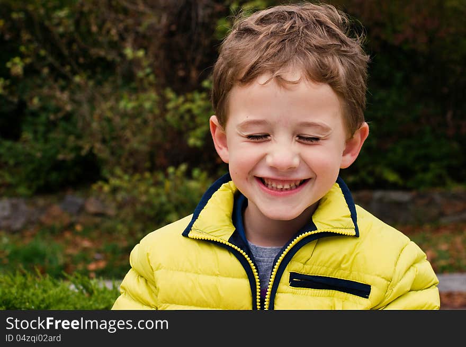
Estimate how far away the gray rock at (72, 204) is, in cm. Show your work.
Edge pixels: (60, 204), (84, 204)
Actual span ≈ 32.2 cm
Span in the image = 84 - 60 = 24 px
Focal length ≈ 600 px
Distance from the camera = focal length · actual span / span in the image = 600 · 32.2 / 24 = 805.0 cm
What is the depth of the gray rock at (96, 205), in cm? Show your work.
Edge pixels: (84, 205), (104, 205)
Actual span ≈ 26.7 cm
Span in the image = 104 - 84 = 20 px
Distance from the camera = focal length · actual span / span in the image = 600 · 26.7 / 20 = 801.0 cm
